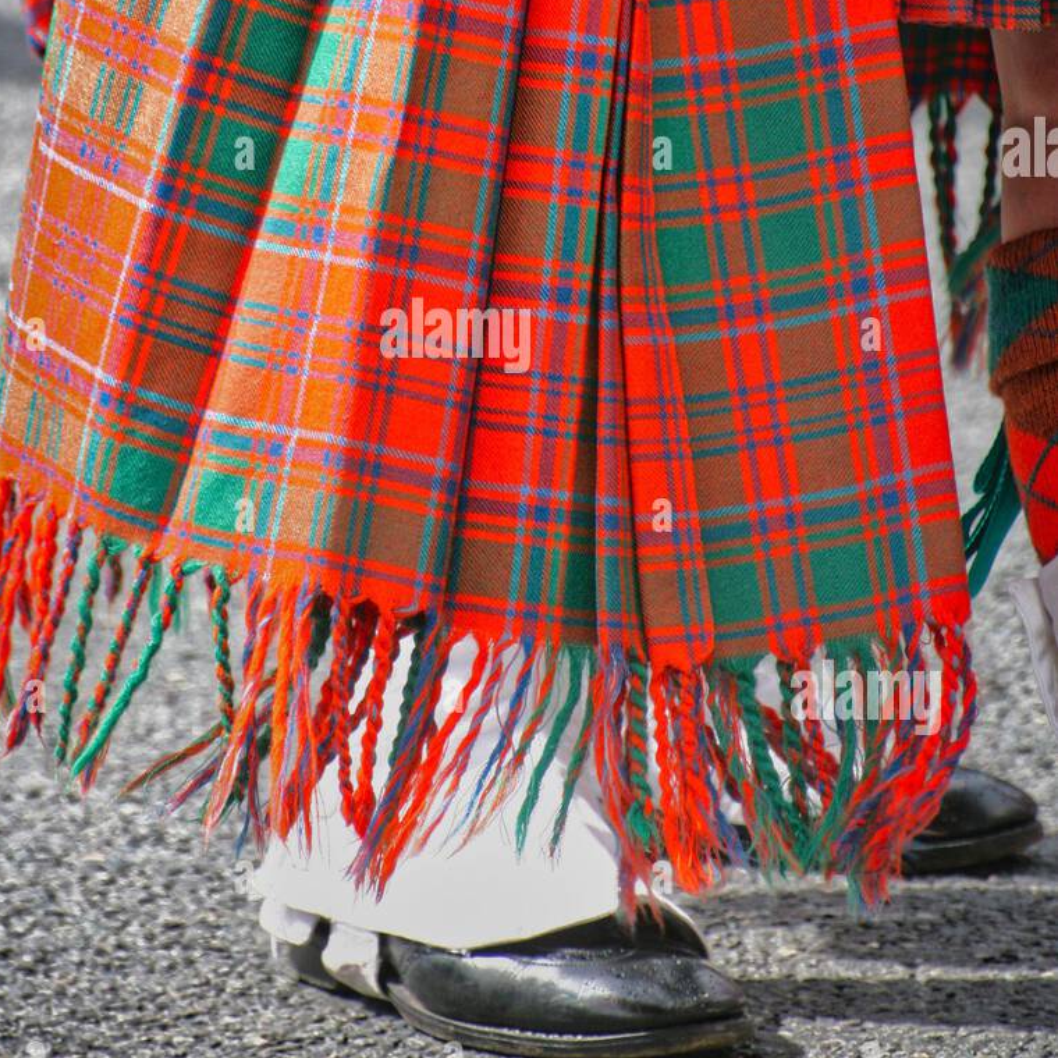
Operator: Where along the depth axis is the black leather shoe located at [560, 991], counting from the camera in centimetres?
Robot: In this image, the depth of the black leather shoe located at [560, 991] is roughly 204 centimetres.
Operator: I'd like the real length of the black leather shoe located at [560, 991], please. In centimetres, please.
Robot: At full length, the black leather shoe located at [560, 991] measures close to 27 centimetres.
